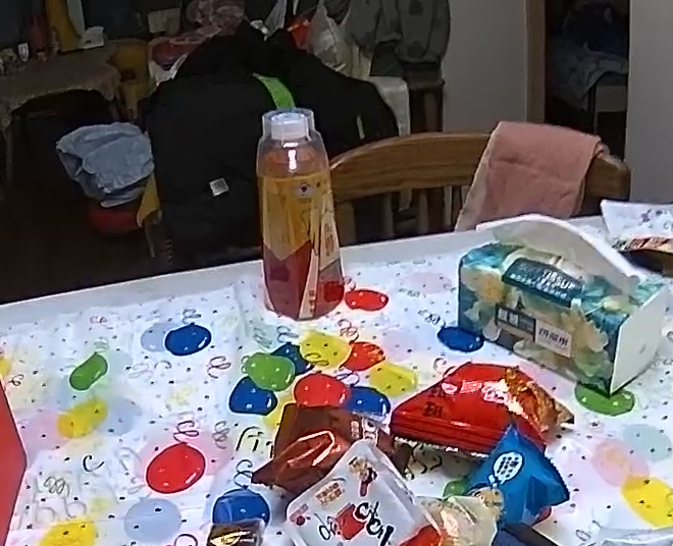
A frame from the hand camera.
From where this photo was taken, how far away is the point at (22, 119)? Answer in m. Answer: 3.416 metres
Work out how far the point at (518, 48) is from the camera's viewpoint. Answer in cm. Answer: 231.5 centimetres
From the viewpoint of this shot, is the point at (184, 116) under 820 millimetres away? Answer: no
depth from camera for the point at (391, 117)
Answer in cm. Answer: 210.9 centimetres
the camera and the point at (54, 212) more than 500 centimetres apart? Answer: no
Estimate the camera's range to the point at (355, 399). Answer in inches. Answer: 22.8 inches
